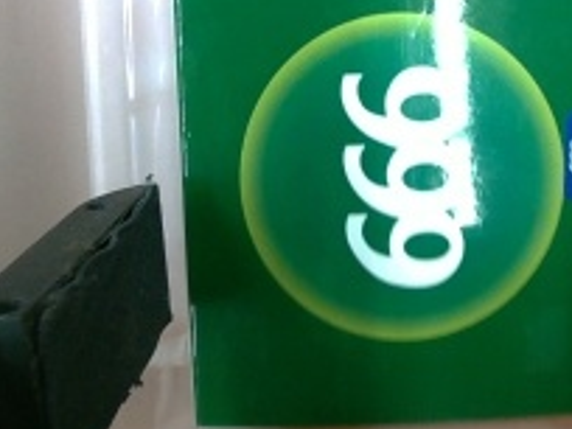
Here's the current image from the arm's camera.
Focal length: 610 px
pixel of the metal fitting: can't see any metal fitting
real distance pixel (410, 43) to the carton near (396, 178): 2.2 centimetres
